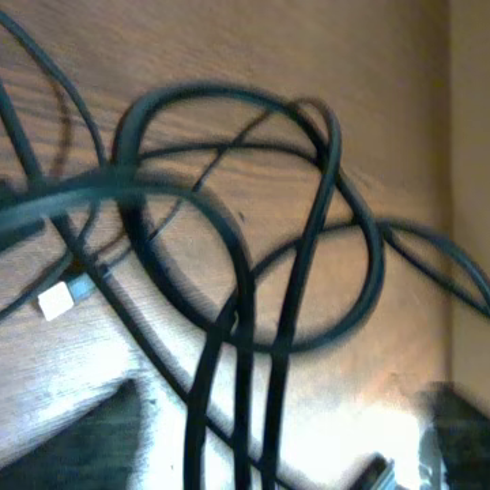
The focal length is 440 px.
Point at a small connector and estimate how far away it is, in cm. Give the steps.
Pixel: (74, 287)
Edge pixels: (40, 309), (88, 276)
Size in pixels = √((88 - 40)² + (309 - 276)²) = 58 px
Actual size ≈ 2.6 cm
Distance from the camera = focal length · actual size / size in pixels = 440 · 2.6 / 58 = 19.7 cm
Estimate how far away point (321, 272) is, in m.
0.41
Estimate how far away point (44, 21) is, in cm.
19.7
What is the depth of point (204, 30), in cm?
28.0
